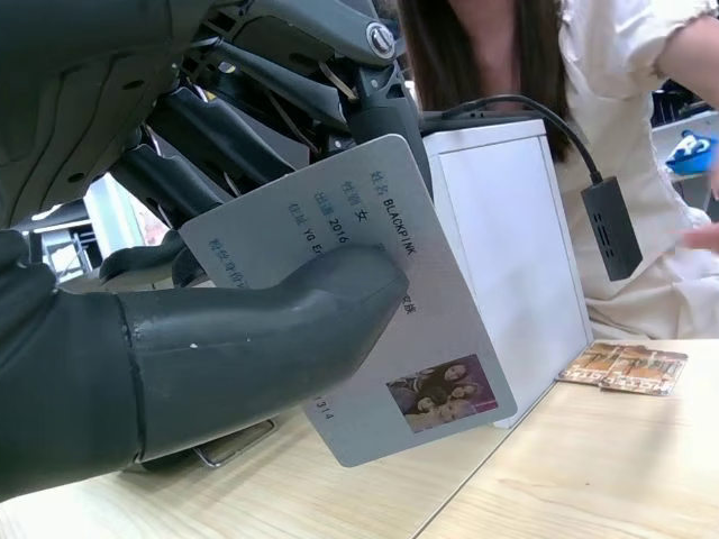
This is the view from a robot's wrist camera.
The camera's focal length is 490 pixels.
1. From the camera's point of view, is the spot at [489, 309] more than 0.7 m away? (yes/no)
No.
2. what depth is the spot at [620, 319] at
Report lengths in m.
0.637 m.
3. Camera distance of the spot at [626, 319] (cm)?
63.7 cm.
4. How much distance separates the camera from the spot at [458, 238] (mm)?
360 mm.
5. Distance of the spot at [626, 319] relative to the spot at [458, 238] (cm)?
40.3 cm.
